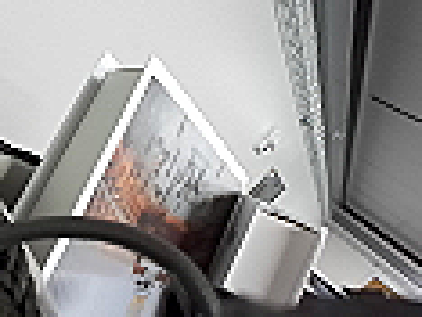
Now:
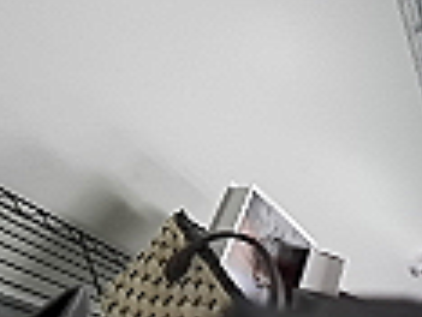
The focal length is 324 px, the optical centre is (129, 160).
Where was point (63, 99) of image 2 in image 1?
out of view
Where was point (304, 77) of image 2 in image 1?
out of view
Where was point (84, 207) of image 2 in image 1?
out of view
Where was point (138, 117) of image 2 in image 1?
out of view
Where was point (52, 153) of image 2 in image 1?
out of view
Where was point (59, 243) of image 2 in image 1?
out of view
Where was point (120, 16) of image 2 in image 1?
out of view
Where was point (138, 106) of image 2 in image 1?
out of view
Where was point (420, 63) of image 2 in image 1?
out of view
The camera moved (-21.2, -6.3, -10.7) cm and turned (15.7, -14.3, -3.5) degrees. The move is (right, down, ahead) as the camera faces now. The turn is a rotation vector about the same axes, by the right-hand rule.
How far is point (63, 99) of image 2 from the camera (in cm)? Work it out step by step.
In image 1: out of view, so can't triangulate
Depth by eye ~ 52.6 cm
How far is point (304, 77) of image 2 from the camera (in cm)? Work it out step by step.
In image 1: out of view, so can't triangulate
Depth by eye ~ 71.3 cm
